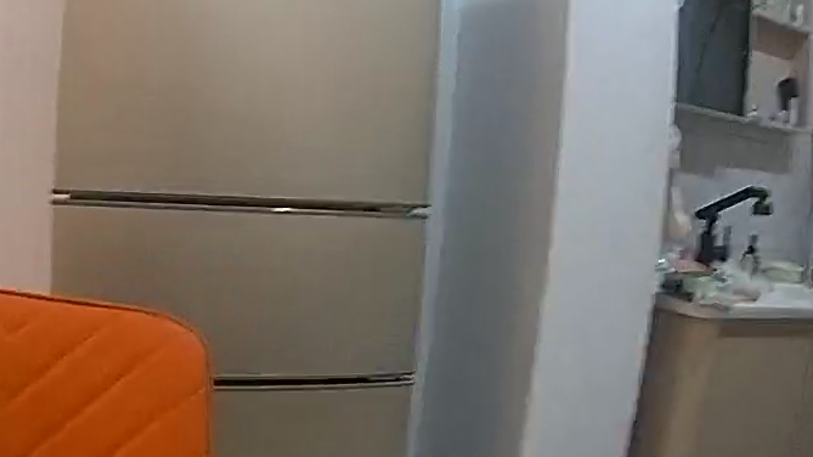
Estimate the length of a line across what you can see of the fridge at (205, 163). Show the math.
Actual size: about 50.9 cm
Edges: (57, 154), (428, 178)
Size in the image = sqrt((428 - 57)^2 + (178 - 154)^2) = 372 px
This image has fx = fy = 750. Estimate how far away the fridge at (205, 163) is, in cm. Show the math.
Depth = focal length * actual size / size in the image = 750 * 50.9 / 372 = 102.6 cm
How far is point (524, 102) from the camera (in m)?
1.306
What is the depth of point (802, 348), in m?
1.362
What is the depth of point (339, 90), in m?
1.000
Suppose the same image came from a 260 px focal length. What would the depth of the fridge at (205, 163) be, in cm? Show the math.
Depth = focal length * actual size / size in the image = 260 * 50.9 / 372 = 35.6 cm
